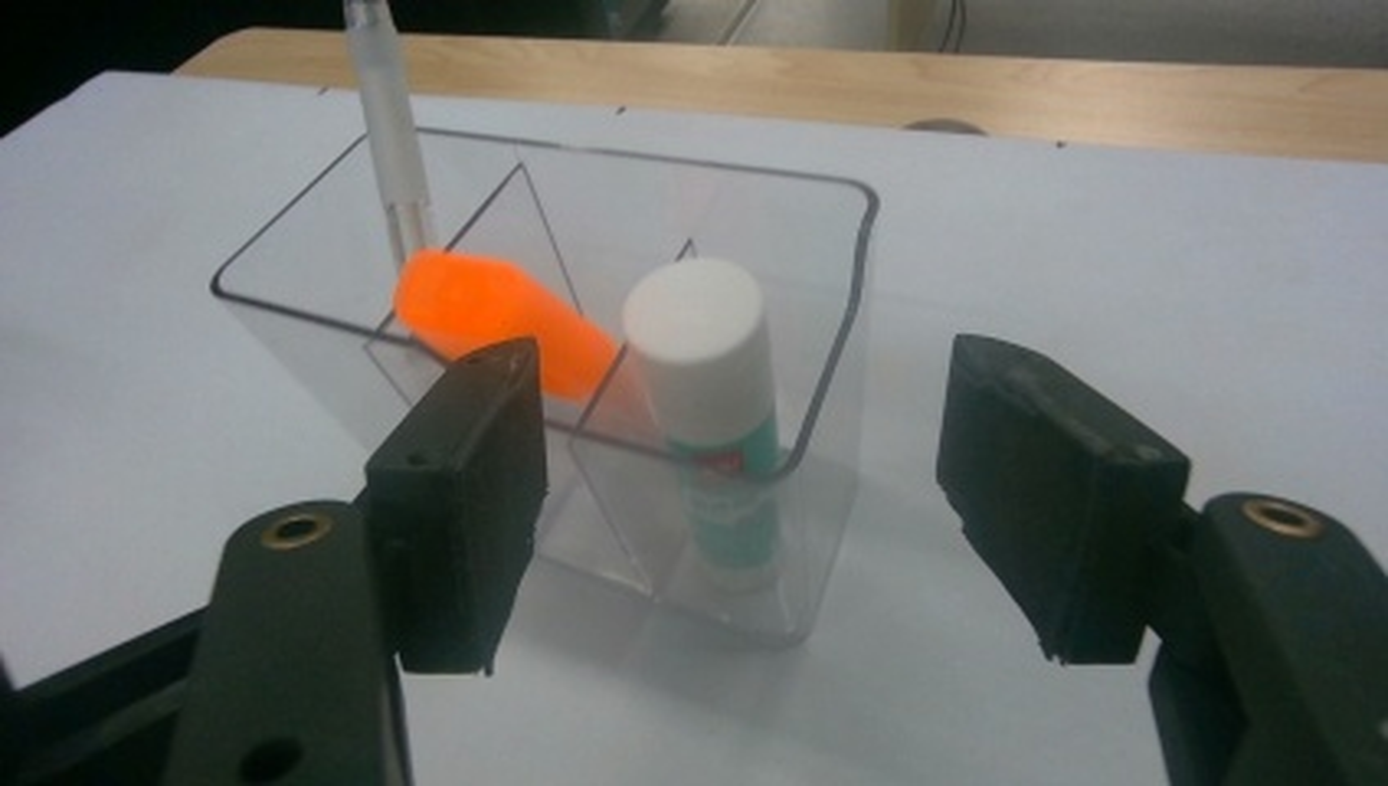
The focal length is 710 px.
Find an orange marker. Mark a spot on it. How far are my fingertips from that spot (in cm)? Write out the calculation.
Where the fingertips would meet: pixel (749, 434), depth ≈ 11.2 cm
Orange marker: pixel (469, 302), depth ≈ 11.6 cm
Forward = object depth - fingertip depth = 11.6 - 11.2 = 0.4 cm
Right of the fingertips ≈ -4.5 cm
Down from the fingertips ≈ -2.1 cm
Distance = √(forward² + right² + down²) = √(0.4² + (-4.5)² + (-2.1)²) = 5.0 cm
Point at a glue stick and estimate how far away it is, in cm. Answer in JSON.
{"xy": [695, 306], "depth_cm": 12.7}
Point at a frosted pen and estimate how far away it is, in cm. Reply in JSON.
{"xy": [374, 40], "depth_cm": 15.5}
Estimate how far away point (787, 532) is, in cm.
13.3
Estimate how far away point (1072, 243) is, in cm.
25.8
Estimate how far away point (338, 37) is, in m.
0.52
